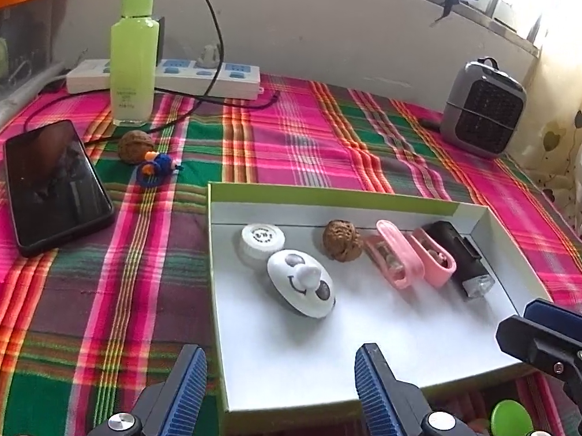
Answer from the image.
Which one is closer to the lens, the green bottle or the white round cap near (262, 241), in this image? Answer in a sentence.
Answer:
The white round cap is closest.
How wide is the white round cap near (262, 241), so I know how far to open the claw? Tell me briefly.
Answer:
Somewhere near 1.0 inches.
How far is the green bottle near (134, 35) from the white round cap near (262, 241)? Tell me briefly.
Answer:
9.2 inches or so.
